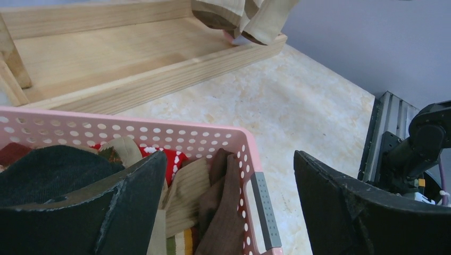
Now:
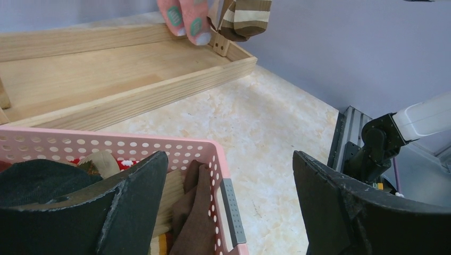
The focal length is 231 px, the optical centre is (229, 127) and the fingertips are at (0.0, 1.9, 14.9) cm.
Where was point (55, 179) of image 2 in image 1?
[75, 168]
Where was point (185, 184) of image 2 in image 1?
[211, 174]
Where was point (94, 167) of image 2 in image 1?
[116, 153]
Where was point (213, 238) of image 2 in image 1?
[242, 235]
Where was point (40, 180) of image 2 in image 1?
[60, 168]
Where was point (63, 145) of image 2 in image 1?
[83, 130]
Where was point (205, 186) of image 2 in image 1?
[234, 178]
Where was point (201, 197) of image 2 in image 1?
[230, 190]
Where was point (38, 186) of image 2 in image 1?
[57, 176]
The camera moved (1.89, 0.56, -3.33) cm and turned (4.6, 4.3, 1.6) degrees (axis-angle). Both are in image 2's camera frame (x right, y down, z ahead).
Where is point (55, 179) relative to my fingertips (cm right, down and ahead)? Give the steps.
In image 1: (75, 168)
Lens distortion: small
With the camera's turn undone = (75, 168) rotated by (-4.6, -4.3, -1.6) degrees = (47, 195)
Shift in y = 195 - 179 = 16 px
Pixels from centre = 195 - 127 = 68 px
Depth = (focal length * move down - pixels from centre * move ahead) / shift = (231 * 0.56 - 68 * (-3.33)) / 16 = (129.36 - (-226.44)) / 16 = 355.8 / 16 = 22.2 cm
Right of the camera: about -17.0 cm
Down from the camera: about 5.1 cm
From the fingertips = (right, down, depth) - fingertips = (-17.0, 5.1, 22.2) - (0.0, 1.9, 14.9) = (-17.0, 3.2, 7.3) cm
Would the fingertips close on that exact spot? no
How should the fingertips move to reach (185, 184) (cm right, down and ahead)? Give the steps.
In image 1: (211, 174)
Lens distortion: small
With the camera's turn undone = (211, 174) rotated by (-4.6, -4.3, -1.6) degrees = (195, 195)
Shift in y = 195 - 184 = 11 px
Pixels from centre = 195 - 127 = 68 px
Depth = (focal length * move down - pixels from centre * move ahead) / shift = (231 * 0.56 - 68 * (-3.33)) / 11 = (129.36 - (-226.44)) / 11 = 355.8 / 11 = 32.3 cm
Right of the camera = (x - centre x) * depth / focal length = (185 - 229) * 32.3 / 231 = -6.2 cm
Down from the camera = (y - centre y) * depth / focal length = (184 - 127) * 32.3 / 231 = 8.0 cm
From the fingertips = (right, down, depth) - fingertips = (-6.2, 8.0, 32.3) - (0.0, 1.9, 14.9) = (-6.2, 6.1, 17.4) cm
Would the fingertips close on that exact spot? no
